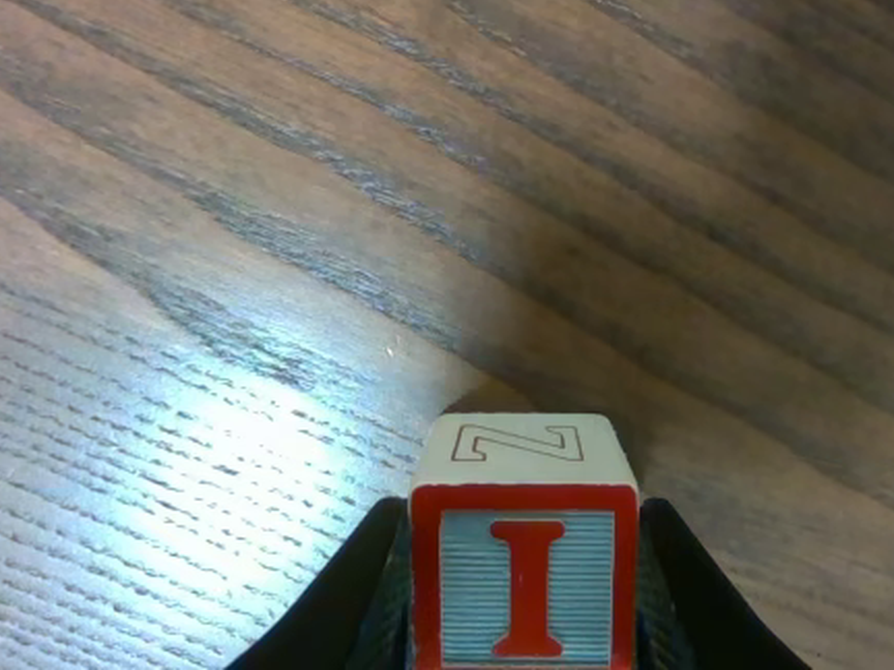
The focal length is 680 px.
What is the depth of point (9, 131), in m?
0.109
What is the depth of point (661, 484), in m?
0.117
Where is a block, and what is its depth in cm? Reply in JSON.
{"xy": [522, 486], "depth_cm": 8.3}
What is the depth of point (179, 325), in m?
0.113
